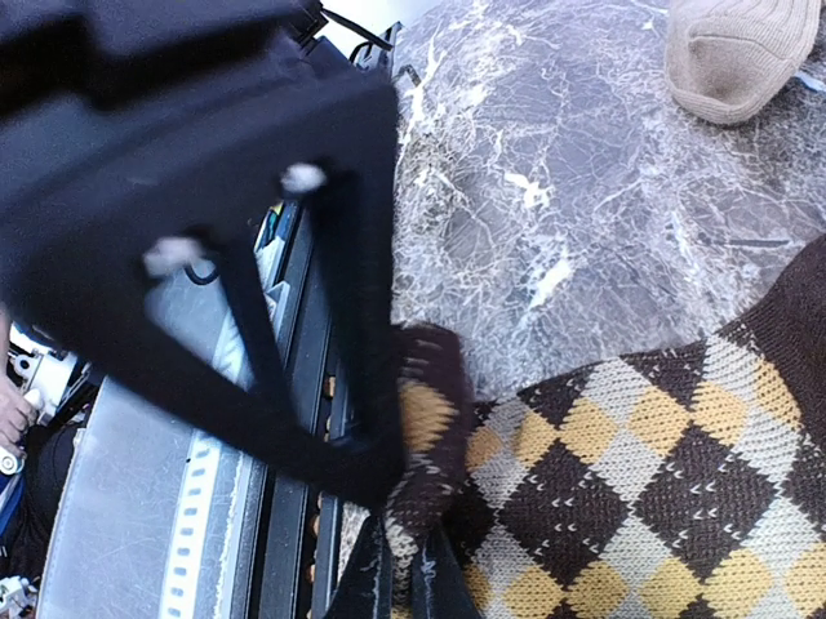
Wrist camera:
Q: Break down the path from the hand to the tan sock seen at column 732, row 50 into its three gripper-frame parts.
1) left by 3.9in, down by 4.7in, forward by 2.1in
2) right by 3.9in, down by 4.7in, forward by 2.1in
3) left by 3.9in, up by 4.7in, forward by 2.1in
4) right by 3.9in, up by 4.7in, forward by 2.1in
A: 4
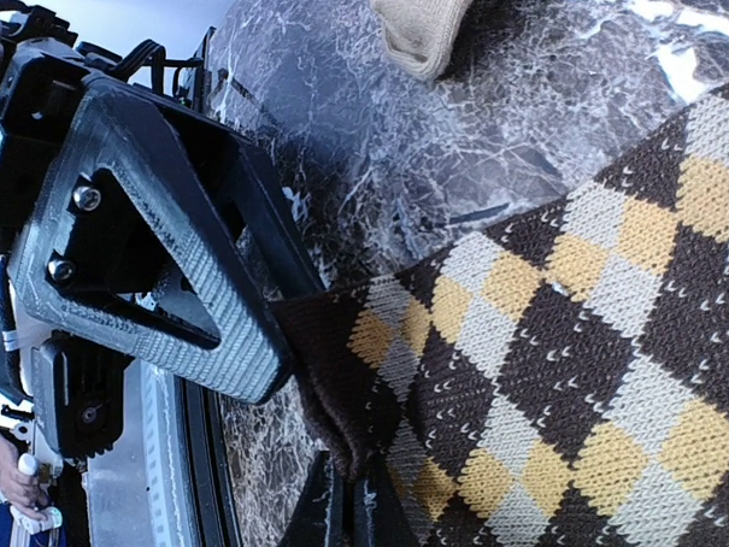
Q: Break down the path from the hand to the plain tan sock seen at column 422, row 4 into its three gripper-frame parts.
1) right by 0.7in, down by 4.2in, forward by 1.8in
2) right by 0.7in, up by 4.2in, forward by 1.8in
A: 2
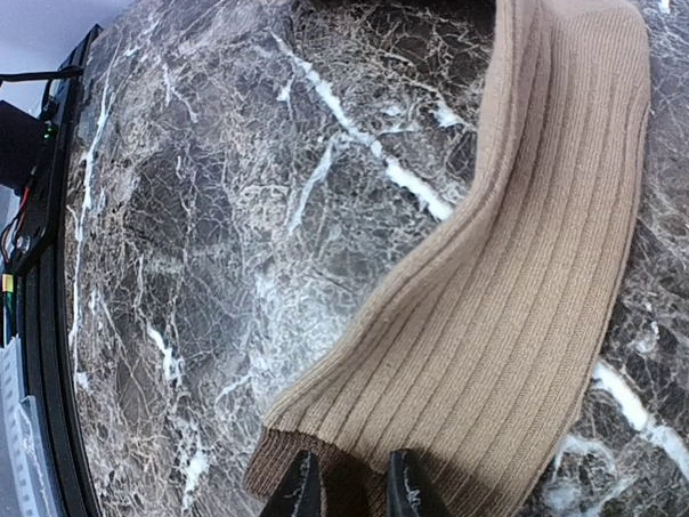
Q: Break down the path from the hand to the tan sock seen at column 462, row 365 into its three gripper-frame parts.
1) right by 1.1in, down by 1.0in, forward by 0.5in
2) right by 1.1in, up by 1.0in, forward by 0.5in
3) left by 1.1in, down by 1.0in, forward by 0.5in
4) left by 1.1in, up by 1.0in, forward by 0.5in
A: 2
